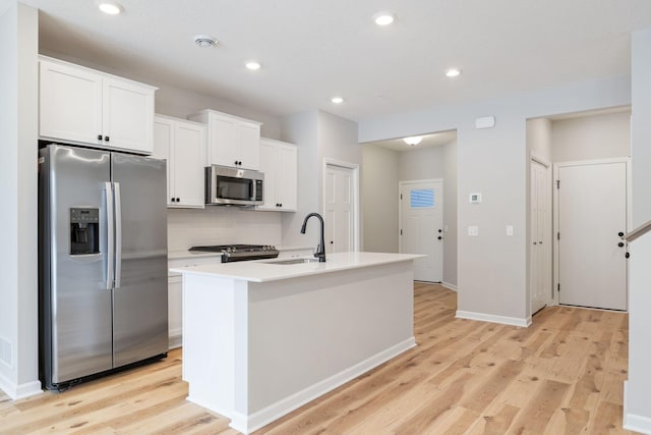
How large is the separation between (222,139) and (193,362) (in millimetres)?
2572

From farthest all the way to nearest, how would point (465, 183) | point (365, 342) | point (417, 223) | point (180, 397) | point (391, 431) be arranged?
point (417, 223)
point (465, 183)
point (365, 342)
point (180, 397)
point (391, 431)

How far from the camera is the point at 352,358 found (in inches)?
125

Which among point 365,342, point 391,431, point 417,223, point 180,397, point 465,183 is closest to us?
point 391,431

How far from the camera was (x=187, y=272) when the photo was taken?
2.68m

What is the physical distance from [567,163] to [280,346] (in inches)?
204

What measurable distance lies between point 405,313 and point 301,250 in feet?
5.74

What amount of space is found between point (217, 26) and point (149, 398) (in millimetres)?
2655

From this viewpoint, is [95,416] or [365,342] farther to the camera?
[365,342]

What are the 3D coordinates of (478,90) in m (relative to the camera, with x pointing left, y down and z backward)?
(-1.68, -1.40, -4.69)

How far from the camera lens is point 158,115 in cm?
402

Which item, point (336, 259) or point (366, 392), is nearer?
point (366, 392)

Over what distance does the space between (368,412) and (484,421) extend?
0.68 metres

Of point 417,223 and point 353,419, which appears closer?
point 353,419

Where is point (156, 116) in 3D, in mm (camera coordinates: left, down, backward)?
(1589, -945, -3996)

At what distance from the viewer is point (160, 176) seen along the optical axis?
138 inches

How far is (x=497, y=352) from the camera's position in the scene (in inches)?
151

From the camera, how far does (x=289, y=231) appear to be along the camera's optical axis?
5.70 m

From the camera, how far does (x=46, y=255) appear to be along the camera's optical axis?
2.95 meters

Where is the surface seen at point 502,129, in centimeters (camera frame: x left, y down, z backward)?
(-206, -102, -495)

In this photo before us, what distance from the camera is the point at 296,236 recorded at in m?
5.59

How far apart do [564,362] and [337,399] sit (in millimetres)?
2098

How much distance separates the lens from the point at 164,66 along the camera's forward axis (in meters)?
3.95
